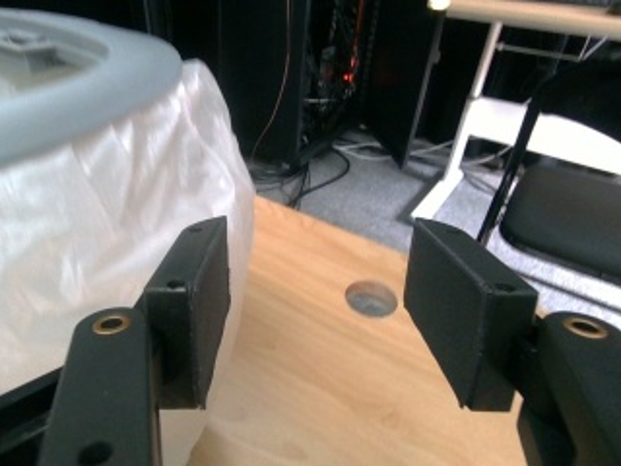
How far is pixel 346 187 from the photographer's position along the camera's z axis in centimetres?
179.9

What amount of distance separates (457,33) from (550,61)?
35.6 cm

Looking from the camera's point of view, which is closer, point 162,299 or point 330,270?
point 162,299

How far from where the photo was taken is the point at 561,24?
1067 mm

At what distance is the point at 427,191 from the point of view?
1.826 meters

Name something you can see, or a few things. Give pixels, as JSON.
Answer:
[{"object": "bin", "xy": [12, 195]}]

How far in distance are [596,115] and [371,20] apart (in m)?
1.431

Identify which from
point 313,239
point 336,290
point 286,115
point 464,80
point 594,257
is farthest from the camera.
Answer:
point 464,80

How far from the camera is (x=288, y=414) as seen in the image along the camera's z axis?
0.304 meters

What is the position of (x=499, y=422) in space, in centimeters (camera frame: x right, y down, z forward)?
(13.7, 13.8, 31.7)

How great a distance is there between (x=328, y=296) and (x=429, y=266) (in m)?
0.317

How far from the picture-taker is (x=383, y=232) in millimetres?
1559

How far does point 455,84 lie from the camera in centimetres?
182.2

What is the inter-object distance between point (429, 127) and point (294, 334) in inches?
72.16

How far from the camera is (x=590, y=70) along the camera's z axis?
0.654 meters

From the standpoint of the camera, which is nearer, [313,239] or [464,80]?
[313,239]

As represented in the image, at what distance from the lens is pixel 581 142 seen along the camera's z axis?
5.264 ft

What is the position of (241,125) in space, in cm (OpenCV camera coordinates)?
(-29.2, -45.3, 175.6)
